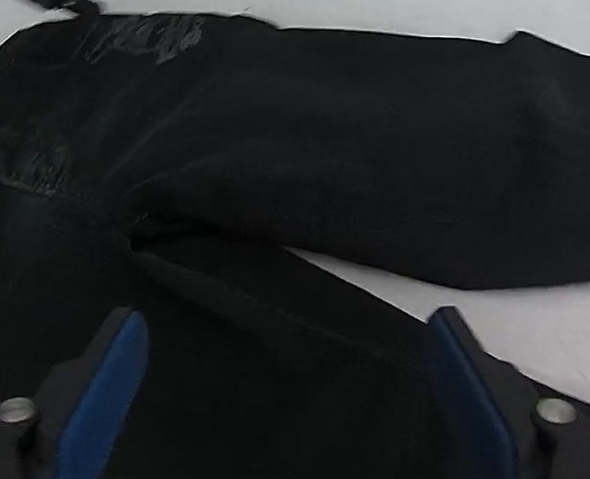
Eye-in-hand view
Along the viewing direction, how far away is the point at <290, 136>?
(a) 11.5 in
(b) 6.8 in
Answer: (a)
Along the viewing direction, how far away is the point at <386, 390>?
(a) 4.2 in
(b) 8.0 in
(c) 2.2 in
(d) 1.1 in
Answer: (b)
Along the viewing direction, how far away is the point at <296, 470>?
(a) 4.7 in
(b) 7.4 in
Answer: (b)
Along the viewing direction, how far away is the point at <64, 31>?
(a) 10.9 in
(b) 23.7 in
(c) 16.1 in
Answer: (c)
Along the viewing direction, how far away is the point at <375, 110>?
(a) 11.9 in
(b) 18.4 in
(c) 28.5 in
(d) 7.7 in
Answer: (a)
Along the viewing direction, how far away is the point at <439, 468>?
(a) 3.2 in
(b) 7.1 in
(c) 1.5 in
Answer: (b)
